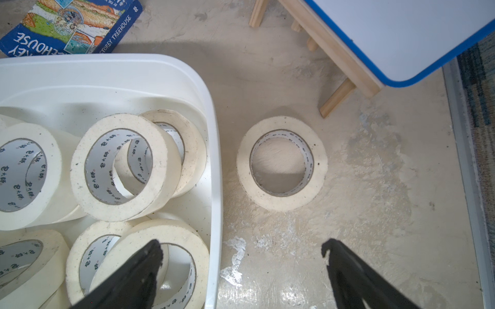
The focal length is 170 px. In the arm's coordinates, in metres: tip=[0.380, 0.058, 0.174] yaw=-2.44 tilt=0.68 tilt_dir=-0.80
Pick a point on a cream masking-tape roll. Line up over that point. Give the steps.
Cream masking-tape roll: at (47, 142)
Spot straight below the gripper: (252, 216)
Gap right in the picture ≈ -0.243 m
Gap up in the picture ≈ 0.084 m
Picture right, in the arm's axes = (cos(yaw), sin(yaw)) = (cos(-2.44), sin(-2.44)) = (-0.764, -0.645)
Picture up, in the arm's axes = (-sin(yaw), cos(yaw)) = (0.645, -0.764)
Move = gap right × picture right + gap up × picture up = -0.243 × (-0.764, -0.645) + 0.084 × (0.645, -0.764) = (0.240, 0.093) m
New position = tip + move = (0.380, 0.058) + (0.240, 0.093) = (0.620, 0.151) m
Length of the move = √(0.240² + 0.093²) = 0.257 m
Lined up already (within 0.02 m)? 0.257 ≥ 0.02, so no
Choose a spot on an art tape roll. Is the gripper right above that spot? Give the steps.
Art tape roll: at (281, 127)
Spot straight below the gripper: (252, 216)
Gap right in the picture ≈ 0.039 m
Gap up in the picture ≈ 0.111 m
Picture right, in the arm's axes = (cos(yaw), sin(yaw)) = (cos(-2.44), sin(-2.44)) = (-0.764, -0.645)
Picture up, in the arm's axes = (-sin(yaw), cos(yaw)) = (0.645, -0.764)
Move = gap right × picture right + gap up × picture up = 0.039 × (-0.764, -0.645) + 0.111 × (0.645, -0.764) = (0.042, -0.110) m
New position = tip + move = (0.380, 0.058) + (0.042, -0.110) = (0.422, -0.052) m
Length of the move = √(0.042² + (-0.110)²) = 0.118 m
Lined up (within 0.02 m)? 0.118 ≥ 0.02, so no
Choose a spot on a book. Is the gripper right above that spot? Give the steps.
Book: at (62, 27)
Spot straight below the gripper: (252, 216)
Gap right in the picture ≈ -0.315 m
Gap up in the picture ≈ 0.281 m
Picture right, in the arm's axes = (cos(yaw), sin(yaw)) = (cos(-2.44), sin(-2.44)) = (-0.764, -0.645)
Picture up, in the arm's axes = (-sin(yaw), cos(yaw)) = (0.645, -0.764)
Move = gap right × picture right + gap up × picture up = -0.315 × (-0.764, -0.645) + 0.281 × (0.645, -0.764) = (0.422, -0.012) m
New position = tip + move = (0.380, 0.058) + (0.422, -0.012) = (0.802, 0.046) m
Length of the move = √(0.422² + (-0.012)²) = 0.422 m
Lined up (within 0.02 m)? 0.422 ≥ 0.02, so no
